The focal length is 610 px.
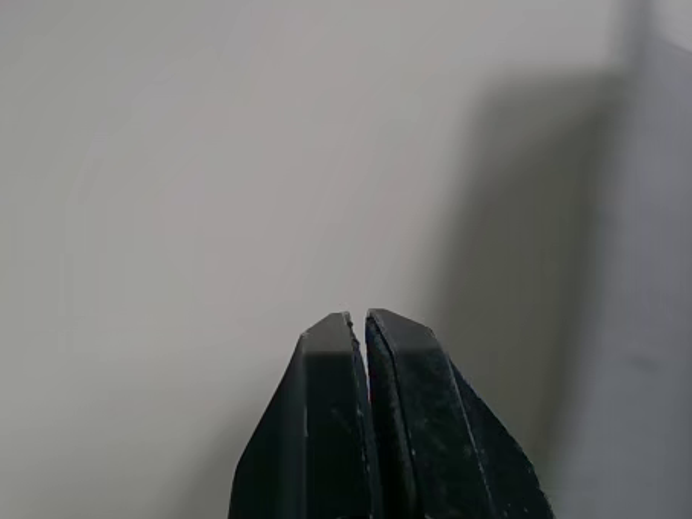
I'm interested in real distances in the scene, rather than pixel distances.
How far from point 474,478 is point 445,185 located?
0.116 m

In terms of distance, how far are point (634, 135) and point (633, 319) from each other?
0.052 metres

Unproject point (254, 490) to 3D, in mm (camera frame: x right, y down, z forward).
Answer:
(-9, 24, 61)

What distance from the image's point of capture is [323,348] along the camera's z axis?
0.259 ft

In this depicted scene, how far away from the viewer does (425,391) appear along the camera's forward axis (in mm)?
70

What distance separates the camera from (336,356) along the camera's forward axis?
77 mm

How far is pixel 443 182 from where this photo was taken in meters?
0.168

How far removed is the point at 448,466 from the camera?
6.2 centimetres

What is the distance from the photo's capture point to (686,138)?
0.151 metres

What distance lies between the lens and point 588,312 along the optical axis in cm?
13.2

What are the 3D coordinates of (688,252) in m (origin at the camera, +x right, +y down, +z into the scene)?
(0.075, -0.001, 0.135)

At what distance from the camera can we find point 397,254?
161 mm

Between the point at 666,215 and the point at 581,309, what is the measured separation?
0.103 feet

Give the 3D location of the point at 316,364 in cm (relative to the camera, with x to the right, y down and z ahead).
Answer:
(-0.4, 1.3, 7.6)

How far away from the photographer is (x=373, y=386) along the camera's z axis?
0.077 meters
